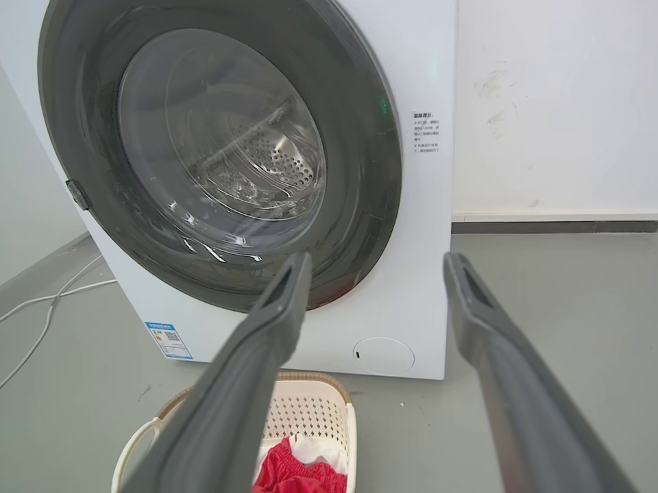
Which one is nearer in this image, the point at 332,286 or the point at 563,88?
the point at 332,286

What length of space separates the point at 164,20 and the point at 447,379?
0.723 metres

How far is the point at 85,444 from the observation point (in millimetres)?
696

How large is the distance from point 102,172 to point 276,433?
51.0 centimetres

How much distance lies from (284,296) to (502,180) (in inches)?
40.61

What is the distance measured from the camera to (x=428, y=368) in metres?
0.621

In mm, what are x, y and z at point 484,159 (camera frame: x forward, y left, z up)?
(943, -450, 254)

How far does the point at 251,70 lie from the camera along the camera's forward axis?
17.13 inches

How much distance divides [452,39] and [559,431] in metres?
0.379

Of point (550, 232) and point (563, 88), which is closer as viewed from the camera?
point (563, 88)

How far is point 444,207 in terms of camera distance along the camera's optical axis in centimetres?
43.3

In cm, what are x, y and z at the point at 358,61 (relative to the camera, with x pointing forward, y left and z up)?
(31.6, -2.7, 17.4)

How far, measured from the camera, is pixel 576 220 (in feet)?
3.121

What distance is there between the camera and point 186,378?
0.787 meters

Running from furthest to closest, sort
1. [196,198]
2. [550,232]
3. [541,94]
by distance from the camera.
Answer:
[550,232]
[541,94]
[196,198]

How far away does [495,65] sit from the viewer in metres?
0.811

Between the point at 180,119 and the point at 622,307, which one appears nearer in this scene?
the point at 180,119

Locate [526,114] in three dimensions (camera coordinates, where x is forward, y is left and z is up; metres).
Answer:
(0.848, -0.528, 0.358)

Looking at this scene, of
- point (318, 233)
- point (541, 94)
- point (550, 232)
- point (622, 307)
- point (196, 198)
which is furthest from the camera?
point (550, 232)

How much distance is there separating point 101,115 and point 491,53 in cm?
83.9

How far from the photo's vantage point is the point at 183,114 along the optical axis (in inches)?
20.40

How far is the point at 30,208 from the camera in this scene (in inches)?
47.47

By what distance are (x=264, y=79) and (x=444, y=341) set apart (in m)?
0.489
